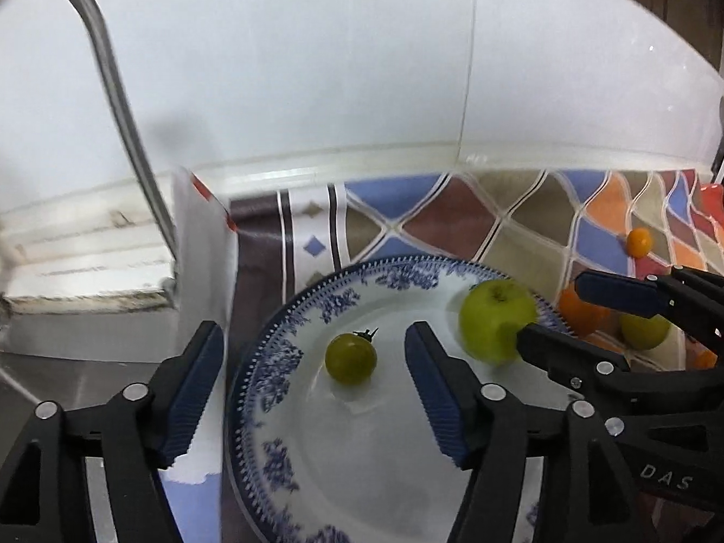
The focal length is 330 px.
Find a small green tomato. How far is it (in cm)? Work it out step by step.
Pixel: (351, 357)
Endpoints: (324, 357), (377, 357)
Size in the image = 377 − 324 = 53 px
Actual size ≈ 2.9 cm
Distance = focal length × actual size ÷ size in the image = 330 × 2.9 ÷ 53 = 18.1 cm
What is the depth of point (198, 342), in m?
0.103
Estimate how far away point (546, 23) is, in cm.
18.4
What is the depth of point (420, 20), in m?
0.192
